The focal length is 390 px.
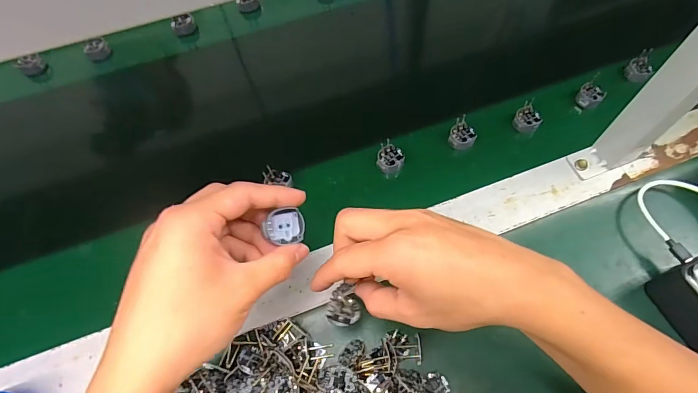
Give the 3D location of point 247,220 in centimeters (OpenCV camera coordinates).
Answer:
(-7.0, 1.7, 27.4)

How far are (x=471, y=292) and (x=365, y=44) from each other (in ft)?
2.88

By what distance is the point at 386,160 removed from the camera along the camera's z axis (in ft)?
1.31

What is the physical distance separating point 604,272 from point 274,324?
294 millimetres

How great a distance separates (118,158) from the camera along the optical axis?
38.96 inches

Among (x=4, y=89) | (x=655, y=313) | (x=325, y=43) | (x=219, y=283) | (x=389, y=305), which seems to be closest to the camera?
(x=219, y=283)

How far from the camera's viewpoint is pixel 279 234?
0.26 meters

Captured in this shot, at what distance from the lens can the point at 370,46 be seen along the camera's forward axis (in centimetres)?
97.9

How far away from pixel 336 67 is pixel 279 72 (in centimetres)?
15.2

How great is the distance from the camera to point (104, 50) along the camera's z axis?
19.31 inches

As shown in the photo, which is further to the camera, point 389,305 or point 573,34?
point 573,34

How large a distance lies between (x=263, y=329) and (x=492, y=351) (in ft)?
0.61

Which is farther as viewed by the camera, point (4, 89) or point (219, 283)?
point (4, 89)

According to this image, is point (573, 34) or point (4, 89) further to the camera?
point (573, 34)

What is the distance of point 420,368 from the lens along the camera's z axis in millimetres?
305

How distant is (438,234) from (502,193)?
18.2cm

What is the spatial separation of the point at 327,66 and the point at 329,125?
16.2 centimetres

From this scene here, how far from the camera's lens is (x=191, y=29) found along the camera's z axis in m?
0.51

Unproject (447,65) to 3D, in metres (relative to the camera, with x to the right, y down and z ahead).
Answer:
(0.244, -0.321, 0.963)

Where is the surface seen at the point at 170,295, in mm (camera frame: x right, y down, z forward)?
(-89, 50, 197)

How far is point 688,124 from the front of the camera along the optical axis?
0.39m

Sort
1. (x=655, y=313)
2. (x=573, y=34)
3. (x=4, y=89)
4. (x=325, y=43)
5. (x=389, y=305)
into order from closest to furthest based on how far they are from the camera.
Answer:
(x=389, y=305) → (x=655, y=313) → (x=4, y=89) → (x=573, y=34) → (x=325, y=43)

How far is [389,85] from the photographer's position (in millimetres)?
1033
